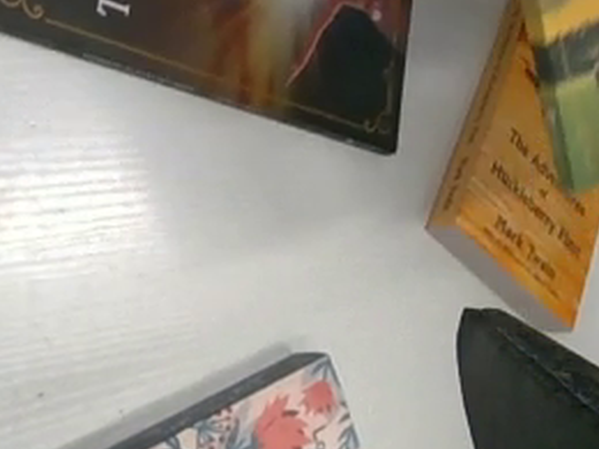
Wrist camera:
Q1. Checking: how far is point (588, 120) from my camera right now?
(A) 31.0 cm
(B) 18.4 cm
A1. A

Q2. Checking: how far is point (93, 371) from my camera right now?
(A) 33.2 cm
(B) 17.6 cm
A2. A

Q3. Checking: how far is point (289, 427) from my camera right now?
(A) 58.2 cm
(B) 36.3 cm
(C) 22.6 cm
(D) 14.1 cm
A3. B

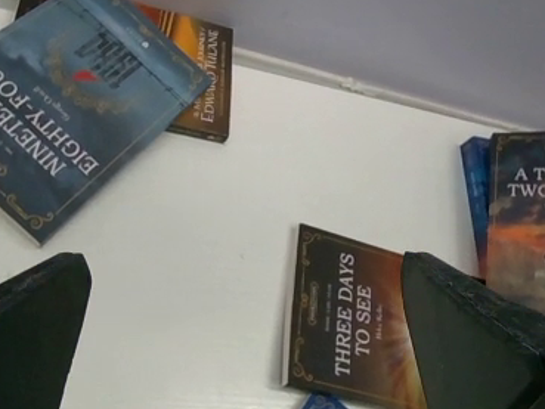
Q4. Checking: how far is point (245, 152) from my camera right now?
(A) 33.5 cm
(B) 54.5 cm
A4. B

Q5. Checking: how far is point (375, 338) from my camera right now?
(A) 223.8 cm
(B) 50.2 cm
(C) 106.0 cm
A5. B

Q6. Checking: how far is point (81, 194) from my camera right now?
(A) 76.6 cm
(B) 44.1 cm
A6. B

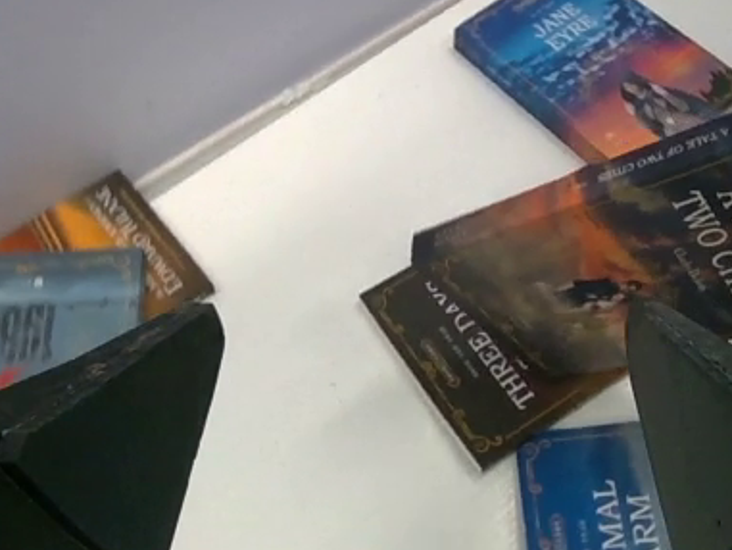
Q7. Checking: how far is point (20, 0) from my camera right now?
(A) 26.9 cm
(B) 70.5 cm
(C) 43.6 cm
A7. C

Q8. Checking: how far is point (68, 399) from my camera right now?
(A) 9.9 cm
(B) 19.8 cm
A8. A

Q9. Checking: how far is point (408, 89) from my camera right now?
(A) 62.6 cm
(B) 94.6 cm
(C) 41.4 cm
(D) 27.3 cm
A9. A

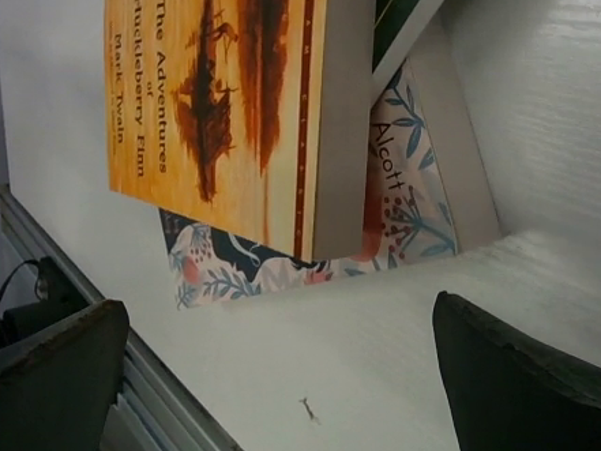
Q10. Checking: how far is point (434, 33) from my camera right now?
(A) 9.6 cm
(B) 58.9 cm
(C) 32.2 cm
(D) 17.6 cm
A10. D

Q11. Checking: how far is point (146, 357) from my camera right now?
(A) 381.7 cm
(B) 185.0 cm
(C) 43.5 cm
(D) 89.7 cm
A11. C

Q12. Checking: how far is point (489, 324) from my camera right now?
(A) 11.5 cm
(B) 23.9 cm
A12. A

